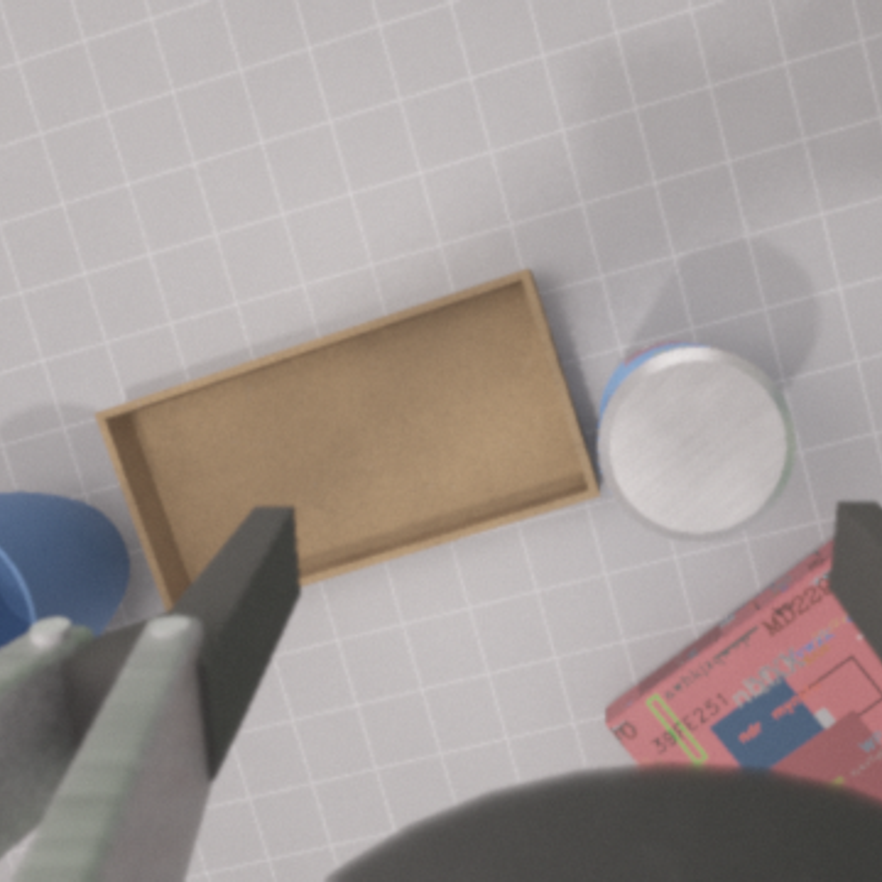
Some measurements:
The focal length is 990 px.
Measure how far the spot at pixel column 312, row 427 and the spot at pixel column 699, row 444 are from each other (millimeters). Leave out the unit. 205
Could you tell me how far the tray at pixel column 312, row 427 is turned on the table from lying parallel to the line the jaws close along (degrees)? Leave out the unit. 18
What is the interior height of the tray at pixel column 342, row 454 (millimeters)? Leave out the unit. 24
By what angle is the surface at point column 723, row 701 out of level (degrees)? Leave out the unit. 0
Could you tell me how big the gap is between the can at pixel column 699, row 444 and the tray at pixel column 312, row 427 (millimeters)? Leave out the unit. 8
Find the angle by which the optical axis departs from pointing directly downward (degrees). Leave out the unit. 12
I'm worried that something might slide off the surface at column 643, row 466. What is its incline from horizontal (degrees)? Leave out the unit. 0
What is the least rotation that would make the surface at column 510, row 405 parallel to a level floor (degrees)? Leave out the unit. 0
